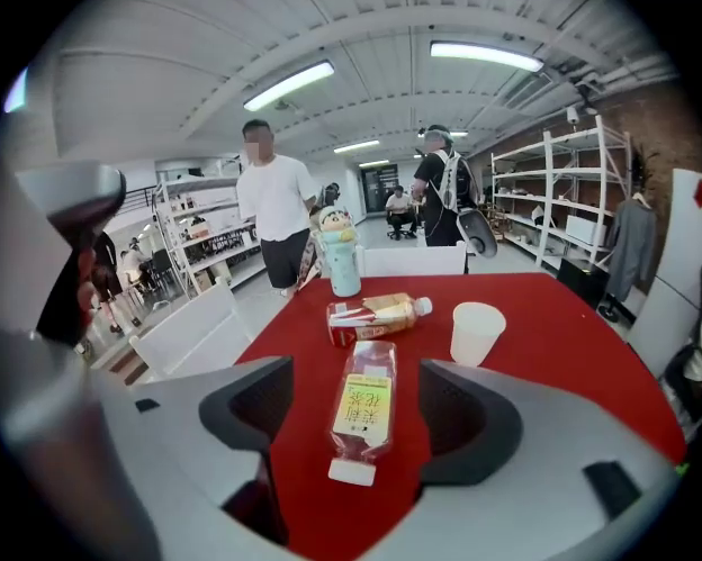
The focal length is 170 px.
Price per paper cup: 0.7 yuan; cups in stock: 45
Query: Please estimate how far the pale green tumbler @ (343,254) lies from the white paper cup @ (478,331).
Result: roughly 11.4 inches
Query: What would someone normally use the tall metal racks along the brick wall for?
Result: They are normally used for storing things on shelves.
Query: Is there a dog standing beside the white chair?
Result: No, there isn't.
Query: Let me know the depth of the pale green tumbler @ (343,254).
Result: The camera is 14.7 inches from the pale green tumbler @ (343,254).
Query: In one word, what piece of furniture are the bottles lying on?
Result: Table
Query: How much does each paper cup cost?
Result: 0.7 yuan
